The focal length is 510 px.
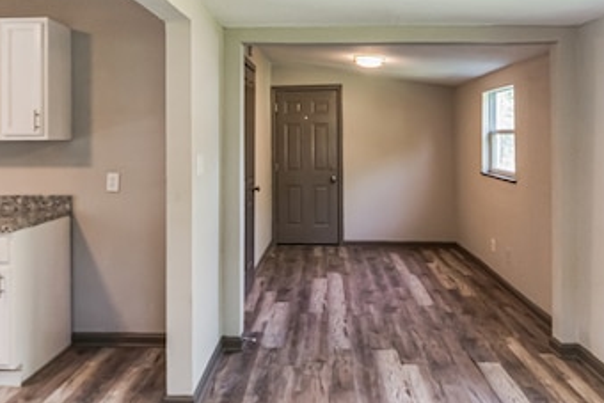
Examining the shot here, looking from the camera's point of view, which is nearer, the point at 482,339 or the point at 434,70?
the point at 482,339

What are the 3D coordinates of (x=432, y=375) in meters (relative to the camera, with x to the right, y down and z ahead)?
(0.75, 0.99, 3.09)

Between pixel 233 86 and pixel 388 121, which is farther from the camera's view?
pixel 388 121

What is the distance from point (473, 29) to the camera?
3.13m

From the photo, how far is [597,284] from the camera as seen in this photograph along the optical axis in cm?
312

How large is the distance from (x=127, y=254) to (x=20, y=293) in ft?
2.21

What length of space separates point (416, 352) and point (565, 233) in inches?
48.0

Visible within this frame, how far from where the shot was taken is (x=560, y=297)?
336 centimetres

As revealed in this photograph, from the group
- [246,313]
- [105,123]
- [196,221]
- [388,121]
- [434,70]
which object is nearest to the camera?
[196,221]

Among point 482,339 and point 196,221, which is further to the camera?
point 482,339

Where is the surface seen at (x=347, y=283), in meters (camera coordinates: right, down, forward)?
(0.44, 0.76, 5.02)

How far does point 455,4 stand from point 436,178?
13.2ft

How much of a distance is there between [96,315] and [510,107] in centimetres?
396

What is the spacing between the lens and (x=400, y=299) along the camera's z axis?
4.51m

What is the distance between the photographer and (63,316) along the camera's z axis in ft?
11.0

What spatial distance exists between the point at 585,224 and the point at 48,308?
332 centimetres

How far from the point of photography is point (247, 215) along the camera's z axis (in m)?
4.37

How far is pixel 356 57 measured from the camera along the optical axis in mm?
4895

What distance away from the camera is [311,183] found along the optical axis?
6.55 metres

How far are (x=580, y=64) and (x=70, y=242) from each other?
3.47 metres

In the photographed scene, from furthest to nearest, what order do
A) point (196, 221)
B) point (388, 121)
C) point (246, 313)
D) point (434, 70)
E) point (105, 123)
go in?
1. point (388, 121)
2. point (434, 70)
3. point (246, 313)
4. point (105, 123)
5. point (196, 221)

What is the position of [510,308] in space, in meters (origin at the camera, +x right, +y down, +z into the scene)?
(1.69, 0.84, 4.26)

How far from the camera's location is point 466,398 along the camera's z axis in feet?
9.24
